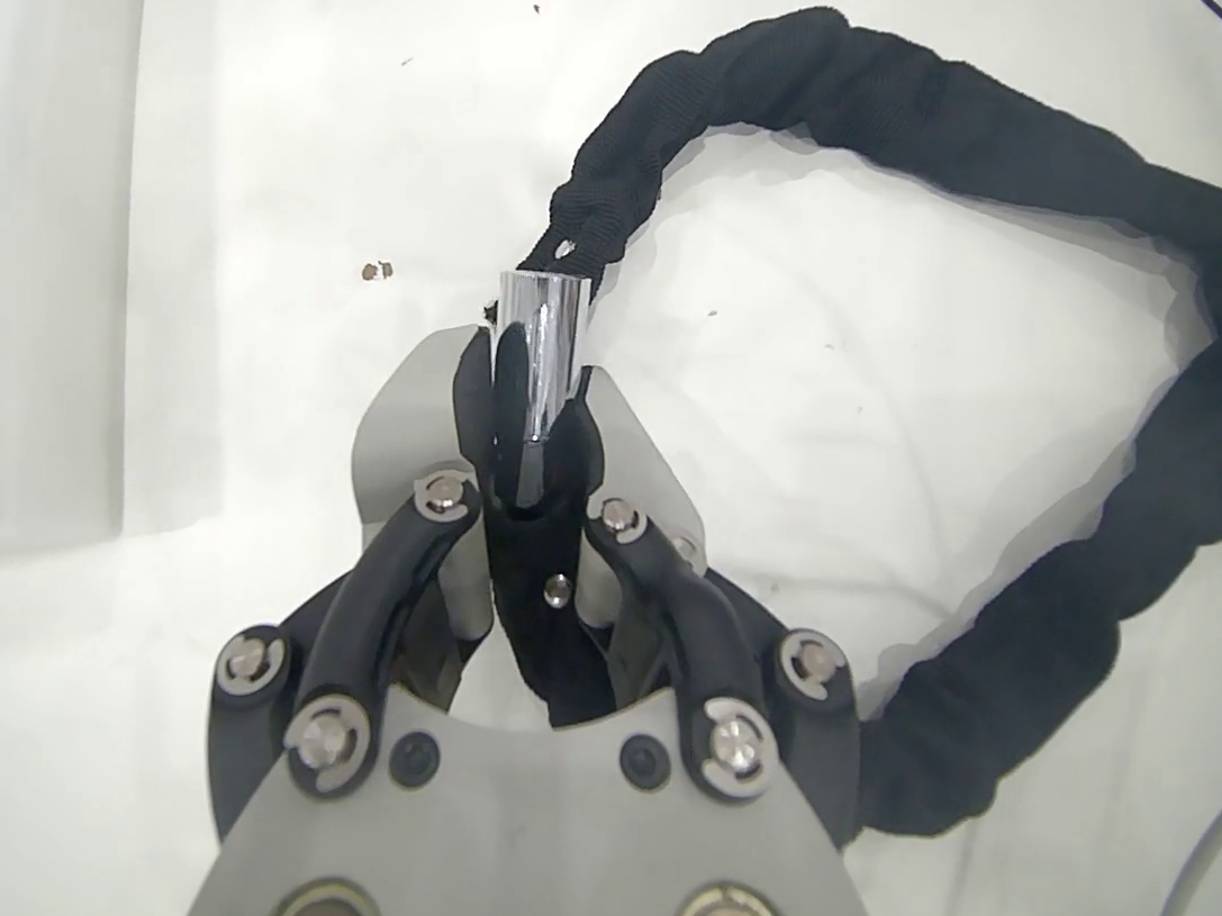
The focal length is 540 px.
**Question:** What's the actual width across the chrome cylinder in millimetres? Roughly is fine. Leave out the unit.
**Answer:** 17

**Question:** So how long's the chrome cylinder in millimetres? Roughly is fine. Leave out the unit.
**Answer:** 48

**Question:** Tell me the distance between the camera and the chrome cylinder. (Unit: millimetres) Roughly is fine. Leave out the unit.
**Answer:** 114

